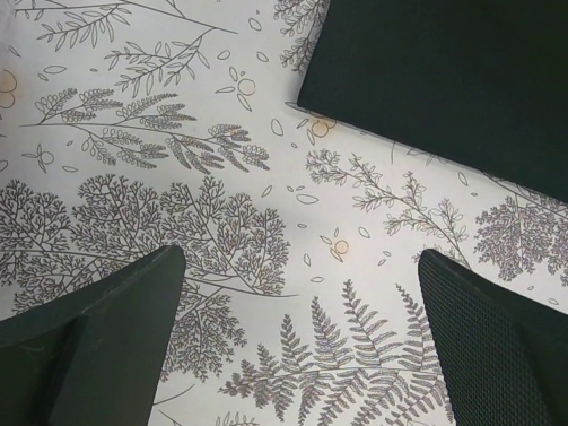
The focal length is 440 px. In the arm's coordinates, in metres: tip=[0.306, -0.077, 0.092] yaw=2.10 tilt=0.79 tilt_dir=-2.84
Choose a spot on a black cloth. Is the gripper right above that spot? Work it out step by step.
Black cloth: at (507, 53)
Spot straight below the gripper: (265, 223)
Error right in the image ≈ 0.128 m
Error up in the image ≈ 0.088 m
Image right, in the arm's axes = (cos(yaw), sin(yaw)) = (cos(2.10), sin(2.10)) = (-0.505, 0.863)
Image up, in the arm's axes = (-sin(yaw), cos(yaw)) = (-0.863, -0.505)
Move = error right × image right + error up × image up = 0.128 × (-0.505, 0.863) + 0.088 × (-0.863, -0.505) = (-0.141, 0.066) m
Target = tip + move = (0.306, -0.077) + (-0.141, 0.066) = (0.165, -0.011) m
Length of the move = √((-0.141)² + 0.066²) = 0.156 m
Lined up (within 0.02 m)? 0.156 ≥ 0.02, so no
